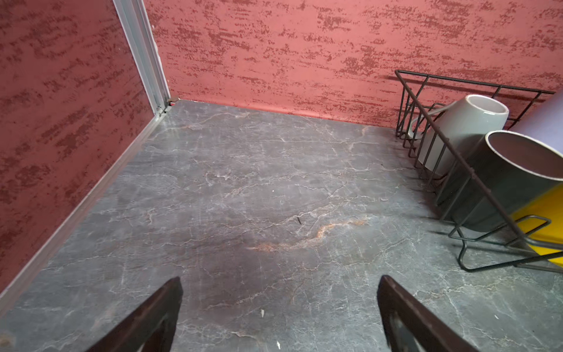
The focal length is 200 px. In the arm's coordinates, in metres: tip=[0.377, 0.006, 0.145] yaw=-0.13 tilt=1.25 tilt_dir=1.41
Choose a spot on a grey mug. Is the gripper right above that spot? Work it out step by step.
Grey mug: pixel (462, 128)
Where the gripper would land: (263, 339)
Gap right in the picture ≈ 0.272 m
Gap up in the picture ≈ 0.212 m
Picture right, in the arm's axes = (cos(yaw), sin(yaw)) = (cos(-0.13), sin(-0.13)) = (0.992, -0.130)
Picture up, in the arm's axes = (-sin(yaw), cos(yaw)) = (0.130, 0.992)
Move = gap right * picture right + gap up * picture up = 0.272 * (0.992, -0.130) + 0.212 * (0.130, 0.992) = (0.297, 0.175) m
Target = tip + move = (0.377, 0.006) + (0.297, 0.175) = (0.674, 0.181) m
Distance to move = sqrt(0.297^2 + 0.175^2) = 0.345 m
Lined up (within 0.02 m)? 0.345 >= 0.02, so no
